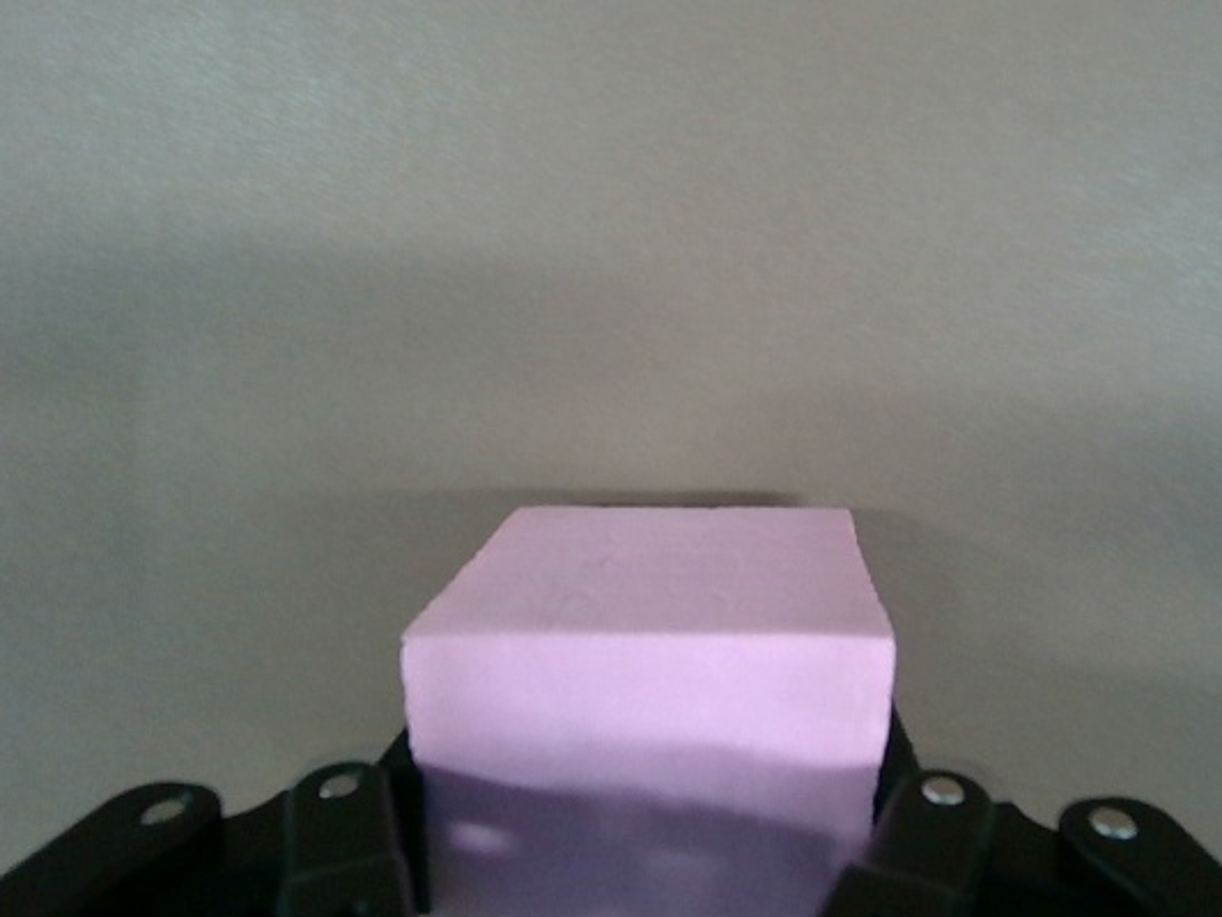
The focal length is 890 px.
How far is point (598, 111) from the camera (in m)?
0.176
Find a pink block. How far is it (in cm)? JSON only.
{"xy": [648, 690], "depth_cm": 11.6}
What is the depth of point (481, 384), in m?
0.183
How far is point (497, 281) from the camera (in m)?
0.181
